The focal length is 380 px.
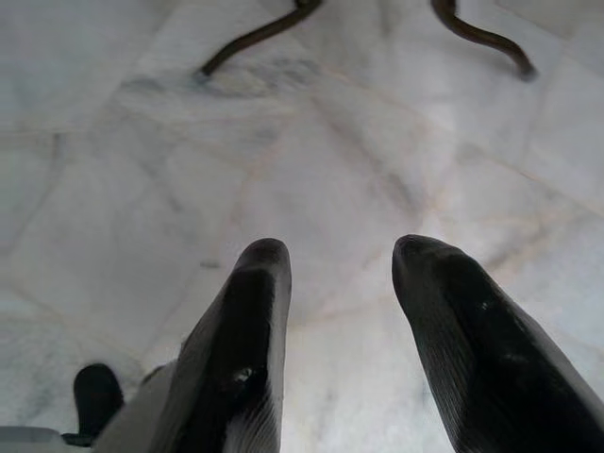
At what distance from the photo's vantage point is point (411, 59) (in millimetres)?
810

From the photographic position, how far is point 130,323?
0.656 metres

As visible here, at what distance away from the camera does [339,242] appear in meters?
0.683

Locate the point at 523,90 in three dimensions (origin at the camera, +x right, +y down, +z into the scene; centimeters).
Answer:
(46.6, -28.4, 79.7)

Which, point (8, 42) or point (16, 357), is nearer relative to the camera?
point (16, 357)

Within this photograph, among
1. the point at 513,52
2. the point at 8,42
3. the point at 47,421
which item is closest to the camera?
the point at 47,421

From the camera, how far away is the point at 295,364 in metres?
0.642

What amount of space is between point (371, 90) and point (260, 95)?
0.228 metres

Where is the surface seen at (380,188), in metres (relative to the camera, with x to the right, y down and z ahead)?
(0.145, -0.067, 0.706)

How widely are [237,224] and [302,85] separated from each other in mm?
315

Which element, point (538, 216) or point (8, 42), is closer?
point (538, 216)

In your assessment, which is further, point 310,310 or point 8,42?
point 8,42

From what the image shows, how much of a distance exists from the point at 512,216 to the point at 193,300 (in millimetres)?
595

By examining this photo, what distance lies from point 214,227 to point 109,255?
193 mm

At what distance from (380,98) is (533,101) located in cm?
32.4

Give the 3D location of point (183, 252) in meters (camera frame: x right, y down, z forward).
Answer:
(-0.212, 0.050, 0.679)

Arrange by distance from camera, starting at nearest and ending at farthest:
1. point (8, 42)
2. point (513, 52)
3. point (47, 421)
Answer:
point (47, 421) < point (513, 52) < point (8, 42)

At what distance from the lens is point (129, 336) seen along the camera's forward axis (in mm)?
652

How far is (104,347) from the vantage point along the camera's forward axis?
64.9 cm

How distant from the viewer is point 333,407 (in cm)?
63.0

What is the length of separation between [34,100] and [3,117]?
7.3 cm

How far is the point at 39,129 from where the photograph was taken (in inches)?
31.75

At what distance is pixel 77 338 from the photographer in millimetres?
651
